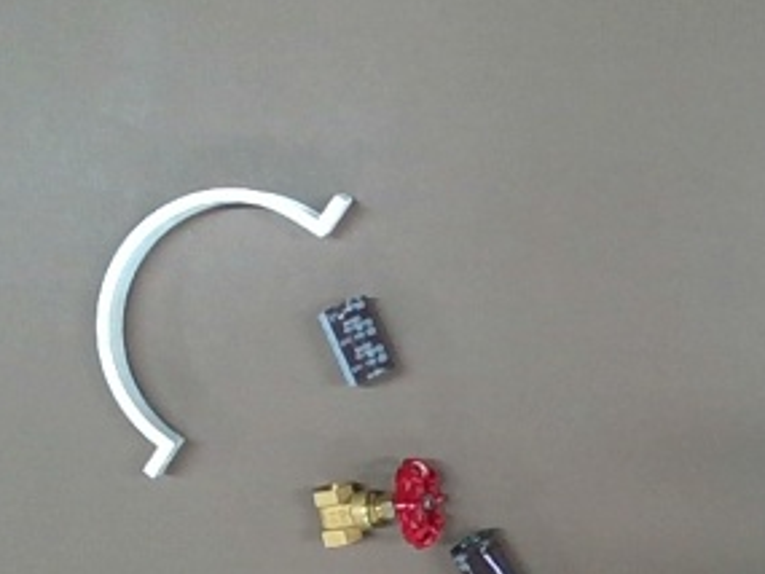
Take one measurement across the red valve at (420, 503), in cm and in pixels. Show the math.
Actual size ≈ 5.0 cm
Edges: (420, 460), (420, 548)
Size in the image = 548 - 460 = 88 px
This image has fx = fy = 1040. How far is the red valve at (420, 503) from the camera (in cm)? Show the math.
Depth = focal length × actual size / size in the image = 1040 × 5.0 / 88 = 59.1 cm
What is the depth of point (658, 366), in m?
0.62
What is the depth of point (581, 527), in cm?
62.9
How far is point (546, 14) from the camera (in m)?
0.59
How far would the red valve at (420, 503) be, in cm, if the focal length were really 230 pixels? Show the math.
Depth = focal length × actual size / size in the image = 230 × 5.0 / 88 = 13.1 cm
